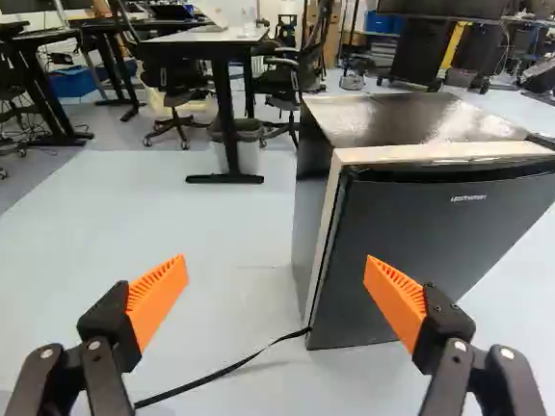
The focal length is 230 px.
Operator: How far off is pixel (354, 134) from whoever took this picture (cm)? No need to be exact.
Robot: Approx. 47 centimetres.
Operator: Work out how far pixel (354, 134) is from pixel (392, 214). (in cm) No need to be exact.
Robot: Approx. 18 centimetres.
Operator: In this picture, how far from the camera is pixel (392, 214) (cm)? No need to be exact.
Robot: Approx. 42 centimetres.
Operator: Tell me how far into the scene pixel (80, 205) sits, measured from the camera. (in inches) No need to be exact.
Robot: Approx. 59 inches.
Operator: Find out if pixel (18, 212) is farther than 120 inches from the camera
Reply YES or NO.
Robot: NO.
